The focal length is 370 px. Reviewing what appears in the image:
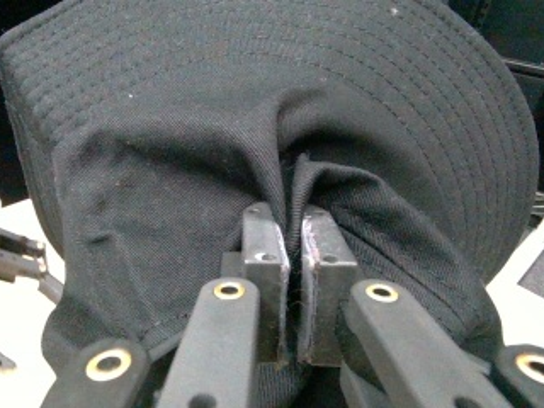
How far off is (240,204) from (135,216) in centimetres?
2.8

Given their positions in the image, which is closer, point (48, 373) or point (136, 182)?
point (136, 182)

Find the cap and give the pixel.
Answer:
(269, 128)

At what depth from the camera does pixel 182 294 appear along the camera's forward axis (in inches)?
3.51

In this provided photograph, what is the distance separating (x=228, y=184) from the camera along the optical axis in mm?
96

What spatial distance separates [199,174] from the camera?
0.097 meters

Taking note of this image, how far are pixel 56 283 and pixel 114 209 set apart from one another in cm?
27.2

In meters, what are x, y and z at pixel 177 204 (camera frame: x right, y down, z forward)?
(-0.025, 0.000, 0.096)

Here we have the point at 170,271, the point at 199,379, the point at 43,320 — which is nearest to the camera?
the point at 199,379

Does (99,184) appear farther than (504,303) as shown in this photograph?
No

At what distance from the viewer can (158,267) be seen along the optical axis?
0.301ft

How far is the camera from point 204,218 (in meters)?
0.095

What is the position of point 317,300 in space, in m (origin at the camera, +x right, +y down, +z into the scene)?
(0.009, 0.020, 0.079)

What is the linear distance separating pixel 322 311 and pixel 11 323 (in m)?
0.442

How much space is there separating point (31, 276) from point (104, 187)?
28.0 cm

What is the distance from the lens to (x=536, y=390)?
0.053 m

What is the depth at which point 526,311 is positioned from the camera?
436 mm

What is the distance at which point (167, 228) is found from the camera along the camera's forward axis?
95 mm
